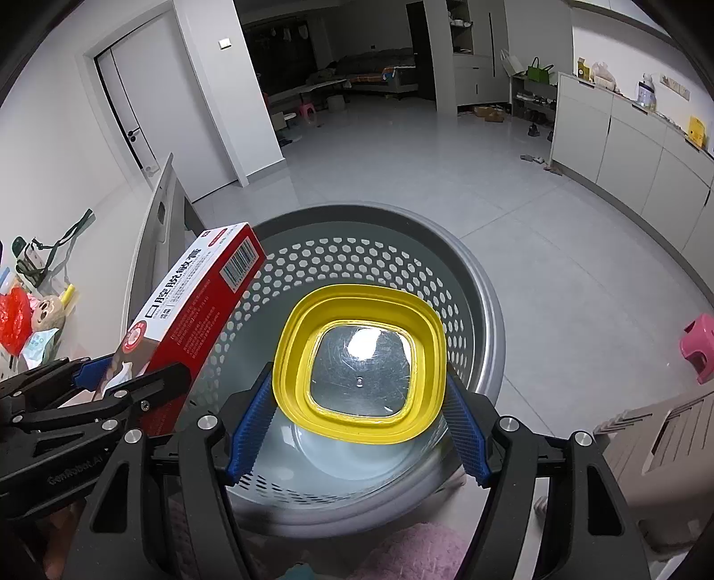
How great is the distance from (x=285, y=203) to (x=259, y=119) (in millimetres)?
898

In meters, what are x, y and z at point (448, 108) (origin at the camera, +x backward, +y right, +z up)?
(-2.567, 1.093, 2.384)

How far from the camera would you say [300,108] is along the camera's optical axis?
10.965 ft

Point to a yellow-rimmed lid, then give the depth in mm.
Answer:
[359,364], 124 mm

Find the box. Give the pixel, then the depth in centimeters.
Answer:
[197,308], 14.0 centimeters

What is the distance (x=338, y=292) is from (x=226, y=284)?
0.267ft

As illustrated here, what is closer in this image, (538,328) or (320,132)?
(538,328)

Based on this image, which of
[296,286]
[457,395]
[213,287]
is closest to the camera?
[457,395]

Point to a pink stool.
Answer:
[701,346]

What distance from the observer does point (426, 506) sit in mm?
611

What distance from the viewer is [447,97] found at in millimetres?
2465

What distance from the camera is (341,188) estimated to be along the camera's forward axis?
5.583 feet

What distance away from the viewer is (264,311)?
0.302 meters

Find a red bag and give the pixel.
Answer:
[16, 319]

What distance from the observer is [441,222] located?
1330 mm

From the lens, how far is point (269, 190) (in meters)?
1.919

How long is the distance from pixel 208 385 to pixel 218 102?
7.506ft

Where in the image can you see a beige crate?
[661, 442]

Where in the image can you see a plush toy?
(47,312)

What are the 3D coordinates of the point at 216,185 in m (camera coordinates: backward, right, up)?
(-2.196, -1.356, 1.139)

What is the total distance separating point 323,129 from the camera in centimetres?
276.1

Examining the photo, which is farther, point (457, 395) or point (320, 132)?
point (320, 132)

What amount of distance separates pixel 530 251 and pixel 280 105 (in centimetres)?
457.8
